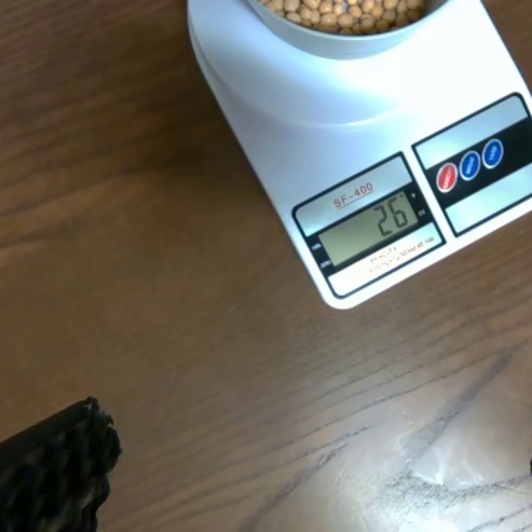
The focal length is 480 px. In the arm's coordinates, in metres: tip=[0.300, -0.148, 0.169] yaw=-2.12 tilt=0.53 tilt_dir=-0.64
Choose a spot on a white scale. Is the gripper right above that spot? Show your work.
White scale: pixel (395, 141)
Where the gripper would land: (311, 347)
Error right in the image ≈ 0.043 m
Error up in the image ≈ 0.111 m
Image right, in the arm's axes = (cos(yaw), sin(yaw)) = (cos(-2.12), sin(-2.12)) = (-0.522, -0.853)
Image up, in the arm's axes = (-sin(yaw), cos(yaw)) = (0.853, -0.522)
Move = error right · image right + error up · image up = 0.043 · (-0.522, -0.853) + 0.111 · (0.853, -0.522) = (0.072, -0.095) m
Target = tip + move = (0.300, -0.148) + (0.072, -0.095) = (0.372, -0.243) m
Length of the move = √(0.072² + (-0.095)²) = 0.119 m
Lined up (within 0.02 m)? 0.119 ≥ 0.02, so no
